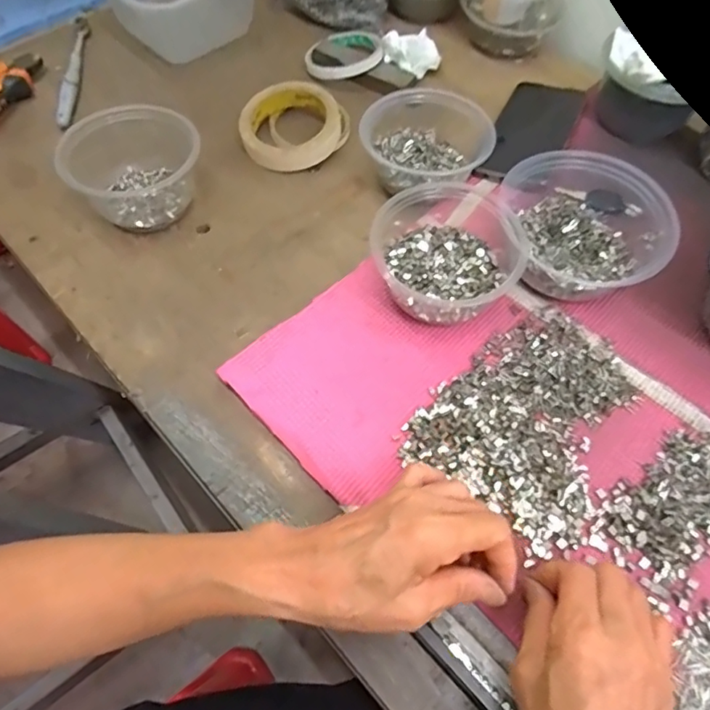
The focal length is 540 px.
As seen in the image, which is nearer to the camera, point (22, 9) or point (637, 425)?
point (637, 425)

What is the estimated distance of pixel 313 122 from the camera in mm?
571

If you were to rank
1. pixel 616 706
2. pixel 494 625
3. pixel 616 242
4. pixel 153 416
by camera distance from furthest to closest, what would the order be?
1. pixel 616 242
2. pixel 153 416
3. pixel 494 625
4. pixel 616 706

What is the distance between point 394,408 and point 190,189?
28.7 cm

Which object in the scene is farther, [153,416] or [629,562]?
[153,416]

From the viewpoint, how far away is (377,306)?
0.45 m

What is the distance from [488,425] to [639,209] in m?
0.27

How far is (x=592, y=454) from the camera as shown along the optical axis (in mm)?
387

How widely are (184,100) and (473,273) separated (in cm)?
38.2

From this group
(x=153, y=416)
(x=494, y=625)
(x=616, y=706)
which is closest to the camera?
(x=616, y=706)

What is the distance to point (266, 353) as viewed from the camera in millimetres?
418

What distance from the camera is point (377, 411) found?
40.1 centimetres

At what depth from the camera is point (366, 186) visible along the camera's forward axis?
0.52 meters

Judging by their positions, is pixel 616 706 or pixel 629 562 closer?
pixel 616 706

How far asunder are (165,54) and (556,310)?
494 millimetres

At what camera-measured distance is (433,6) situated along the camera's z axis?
645 millimetres

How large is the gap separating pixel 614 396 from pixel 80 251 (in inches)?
18.47

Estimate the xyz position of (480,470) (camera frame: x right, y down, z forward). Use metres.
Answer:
(0.086, 0.080, 0.373)

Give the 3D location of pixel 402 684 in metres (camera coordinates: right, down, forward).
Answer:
(0.029, 0.198, 0.325)

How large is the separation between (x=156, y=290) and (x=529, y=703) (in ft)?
1.30

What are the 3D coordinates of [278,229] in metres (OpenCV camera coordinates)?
(-0.071, -0.116, 0.499)

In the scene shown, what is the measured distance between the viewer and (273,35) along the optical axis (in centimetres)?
65.3

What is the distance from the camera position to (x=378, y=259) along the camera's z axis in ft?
1.38
